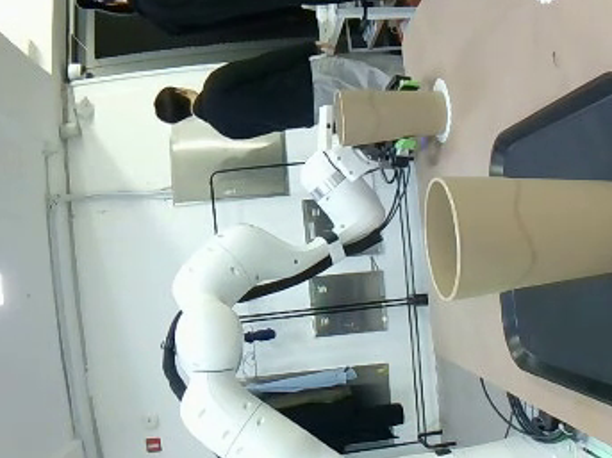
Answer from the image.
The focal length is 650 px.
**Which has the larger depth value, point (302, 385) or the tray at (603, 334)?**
Point (302, 385) is deeper.

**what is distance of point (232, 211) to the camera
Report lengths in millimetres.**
Its depth is about 4611 mm.

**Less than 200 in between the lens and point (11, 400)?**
yes

